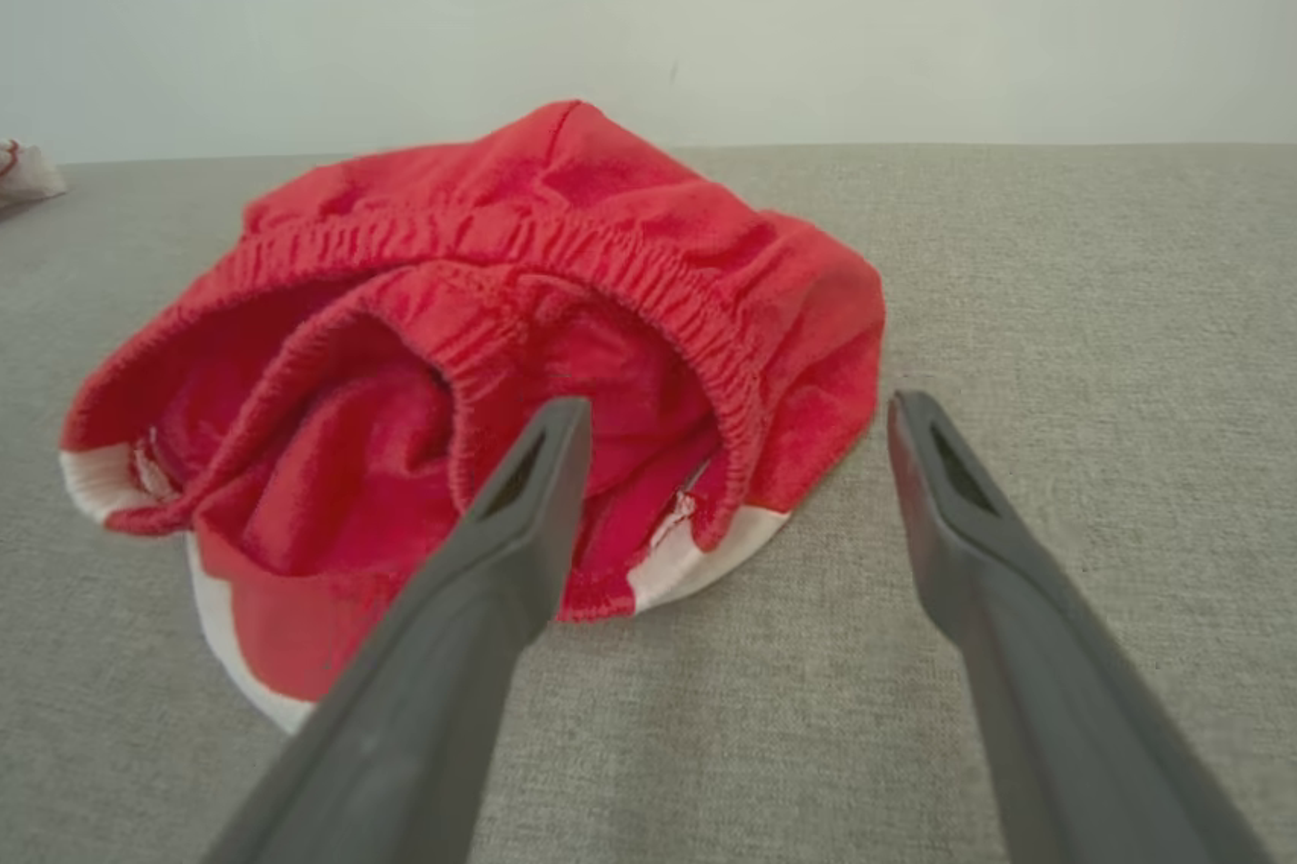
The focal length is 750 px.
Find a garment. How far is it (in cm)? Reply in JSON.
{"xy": [458, 282], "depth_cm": 13.6}
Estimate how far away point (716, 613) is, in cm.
17.1
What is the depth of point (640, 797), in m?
0.143
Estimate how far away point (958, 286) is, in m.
0.266
